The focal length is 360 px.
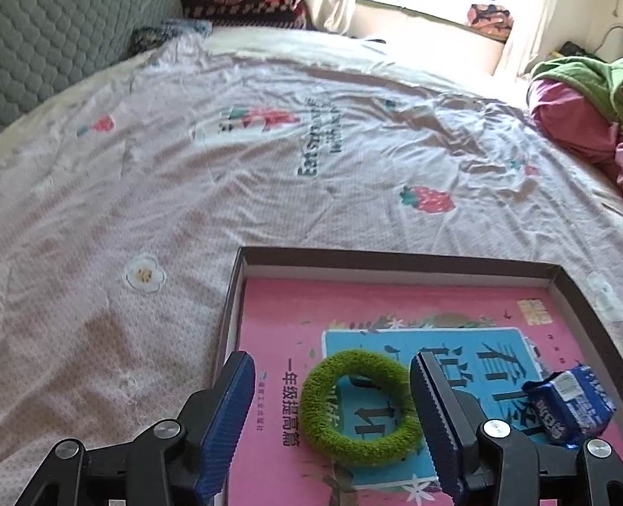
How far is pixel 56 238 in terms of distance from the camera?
27.0 centimetres

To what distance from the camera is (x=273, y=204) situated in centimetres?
36.3

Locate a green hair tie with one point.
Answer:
(359, 409)

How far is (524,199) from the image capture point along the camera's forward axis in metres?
0.454

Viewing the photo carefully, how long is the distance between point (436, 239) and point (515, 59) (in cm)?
283.8

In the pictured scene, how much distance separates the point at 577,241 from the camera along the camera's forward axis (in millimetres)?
396

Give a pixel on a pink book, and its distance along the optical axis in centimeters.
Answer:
[284, 310], 26.0 centimeters

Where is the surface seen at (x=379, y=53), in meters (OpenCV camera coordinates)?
(0.248, -0.770, 1.210)

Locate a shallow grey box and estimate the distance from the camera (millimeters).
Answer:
(400, 257), 284 millimeters

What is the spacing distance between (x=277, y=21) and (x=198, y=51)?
3.209 ft

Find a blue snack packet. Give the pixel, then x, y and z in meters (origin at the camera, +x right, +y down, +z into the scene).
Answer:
[572, 409], at (0.172, 0.104, 0.176)

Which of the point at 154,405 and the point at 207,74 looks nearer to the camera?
the point at 154,405

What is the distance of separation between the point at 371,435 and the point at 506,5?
3.548 meters

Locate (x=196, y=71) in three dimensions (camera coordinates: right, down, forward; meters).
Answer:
(-0.246, -0.382, 0.660)

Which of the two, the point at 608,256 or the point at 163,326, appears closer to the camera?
the point at 163,326

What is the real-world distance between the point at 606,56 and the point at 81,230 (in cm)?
376.6

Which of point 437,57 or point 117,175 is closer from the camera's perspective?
point 117,175

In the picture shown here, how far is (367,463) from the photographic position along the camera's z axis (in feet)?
0.536

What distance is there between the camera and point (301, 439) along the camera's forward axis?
0.609 ft

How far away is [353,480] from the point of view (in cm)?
16.8

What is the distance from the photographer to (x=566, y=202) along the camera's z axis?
473mm
